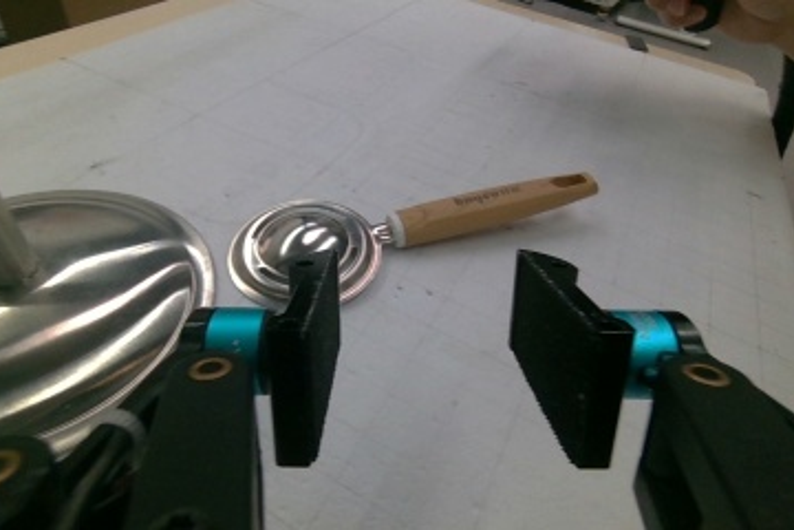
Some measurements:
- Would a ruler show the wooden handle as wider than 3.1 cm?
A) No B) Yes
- A
